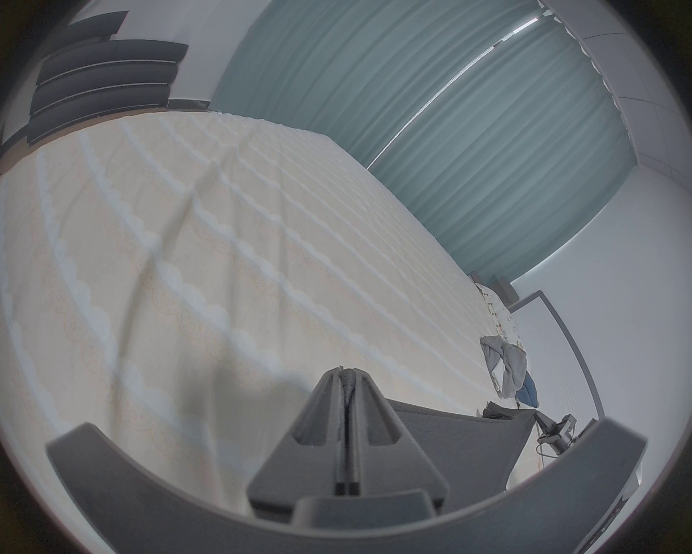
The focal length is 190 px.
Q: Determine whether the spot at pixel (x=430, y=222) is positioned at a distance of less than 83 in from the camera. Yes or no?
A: yes
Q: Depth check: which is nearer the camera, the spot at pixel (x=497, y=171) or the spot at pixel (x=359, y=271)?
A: It's the spot at pixel (x=359, y=271).
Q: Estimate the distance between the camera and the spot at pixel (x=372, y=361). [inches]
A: 8.4 in or so.
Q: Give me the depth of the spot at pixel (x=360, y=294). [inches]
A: 10.8 in from the camera.
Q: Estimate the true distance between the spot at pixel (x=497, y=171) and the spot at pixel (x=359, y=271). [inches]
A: Around 60.3 in, point to point.
